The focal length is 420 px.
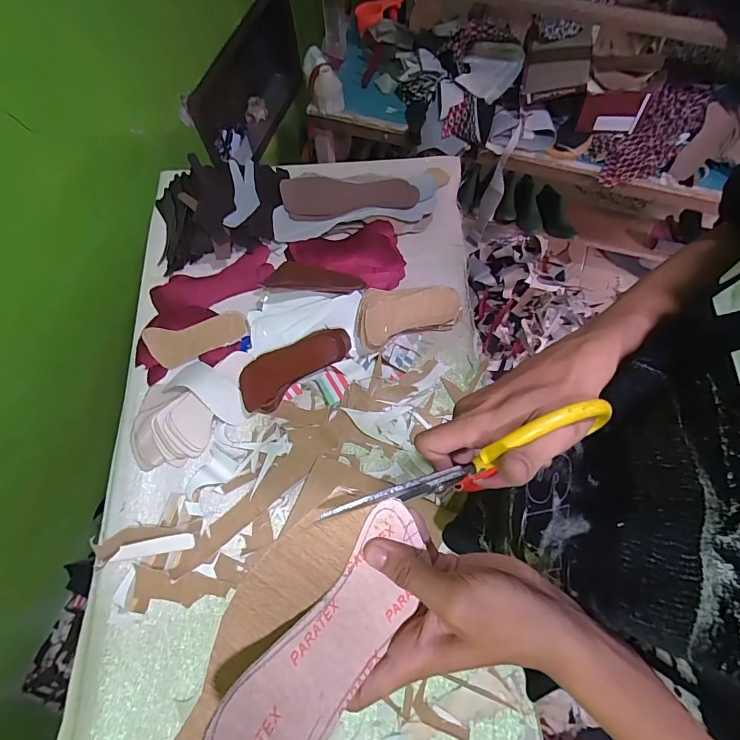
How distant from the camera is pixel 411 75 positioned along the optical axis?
1.028 m

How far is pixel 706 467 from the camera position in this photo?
0.739 feet

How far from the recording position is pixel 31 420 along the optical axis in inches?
36.30

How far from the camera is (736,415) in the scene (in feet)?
0.694

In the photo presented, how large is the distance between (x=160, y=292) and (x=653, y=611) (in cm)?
80.3

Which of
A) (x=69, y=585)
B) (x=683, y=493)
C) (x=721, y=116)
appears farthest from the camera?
(x=69, y=585)

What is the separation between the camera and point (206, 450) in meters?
0.664

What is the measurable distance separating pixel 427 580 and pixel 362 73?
1227 mm

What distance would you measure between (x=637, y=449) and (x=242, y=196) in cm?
72.9

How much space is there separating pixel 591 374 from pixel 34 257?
1075 millimetres

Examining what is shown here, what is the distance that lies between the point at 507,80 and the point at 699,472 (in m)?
1.089

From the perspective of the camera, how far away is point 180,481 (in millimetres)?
647

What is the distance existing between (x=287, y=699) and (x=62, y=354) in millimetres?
1005

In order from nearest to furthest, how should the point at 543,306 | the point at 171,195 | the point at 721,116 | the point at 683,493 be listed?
the point at 683,493
the point at 171,195
the point at 721,116
the point at 543,306

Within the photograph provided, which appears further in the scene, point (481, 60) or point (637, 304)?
point (481, 60)

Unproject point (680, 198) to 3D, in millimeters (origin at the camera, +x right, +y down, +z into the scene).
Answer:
(752, -417, 1007)

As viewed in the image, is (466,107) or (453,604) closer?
(453,604)

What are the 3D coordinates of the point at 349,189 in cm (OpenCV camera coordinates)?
(-3.8, -34.2, 78.6)

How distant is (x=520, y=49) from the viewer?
3.446 feet

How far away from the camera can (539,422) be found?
25.6 centimetres

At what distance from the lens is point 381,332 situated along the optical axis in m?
0.687

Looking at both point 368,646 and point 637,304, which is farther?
point 637,304

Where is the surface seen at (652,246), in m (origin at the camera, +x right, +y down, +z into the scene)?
(0.961, -0.421, 1.413)
